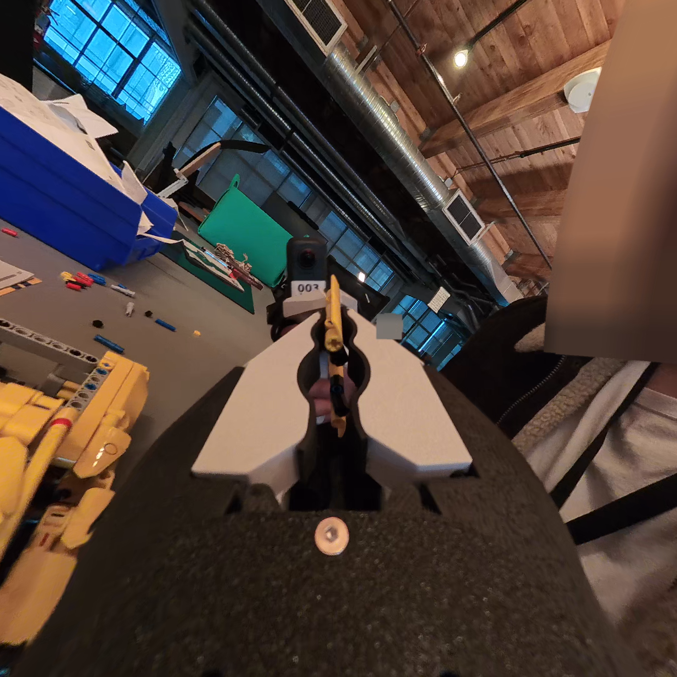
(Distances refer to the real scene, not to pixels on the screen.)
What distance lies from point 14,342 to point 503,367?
1.338 feet

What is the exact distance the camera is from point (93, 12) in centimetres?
433.0

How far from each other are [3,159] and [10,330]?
284 millimetres

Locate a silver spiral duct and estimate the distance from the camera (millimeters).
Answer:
(384, 121), 3147 millimeters

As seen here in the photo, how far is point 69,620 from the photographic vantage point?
4.3 centimetres

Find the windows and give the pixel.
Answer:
(110,58)

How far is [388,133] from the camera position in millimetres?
3214

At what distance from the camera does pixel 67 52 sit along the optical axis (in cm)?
429.4

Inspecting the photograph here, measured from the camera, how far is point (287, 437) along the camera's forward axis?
0.234 ft

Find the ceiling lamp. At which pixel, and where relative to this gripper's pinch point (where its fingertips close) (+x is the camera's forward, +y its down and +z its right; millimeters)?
[460,58], offset (2384, -2484, 1091)

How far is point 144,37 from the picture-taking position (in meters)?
4.669

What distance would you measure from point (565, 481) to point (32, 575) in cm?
34.0

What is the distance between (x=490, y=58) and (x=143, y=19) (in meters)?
5.458

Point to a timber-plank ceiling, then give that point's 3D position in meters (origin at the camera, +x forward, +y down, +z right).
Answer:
(494, 55), at (2.542, -2.535, 1.399)

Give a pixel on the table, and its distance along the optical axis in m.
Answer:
(205, 351), 0.374 m

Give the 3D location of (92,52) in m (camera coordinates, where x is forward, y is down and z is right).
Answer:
(4.476, -4.503, -3.881)

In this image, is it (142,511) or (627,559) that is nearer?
(142,511)

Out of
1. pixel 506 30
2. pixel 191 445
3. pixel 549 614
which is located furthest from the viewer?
pixel 506 30

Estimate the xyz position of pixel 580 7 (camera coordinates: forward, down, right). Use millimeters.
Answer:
(1942, -2261, 1653)

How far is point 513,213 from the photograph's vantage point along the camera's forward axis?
12.066ft

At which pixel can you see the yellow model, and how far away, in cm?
[55,439], 9.5 cm

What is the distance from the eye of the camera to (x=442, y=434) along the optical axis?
0.238 ft

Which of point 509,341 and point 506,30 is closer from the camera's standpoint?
point 509,341
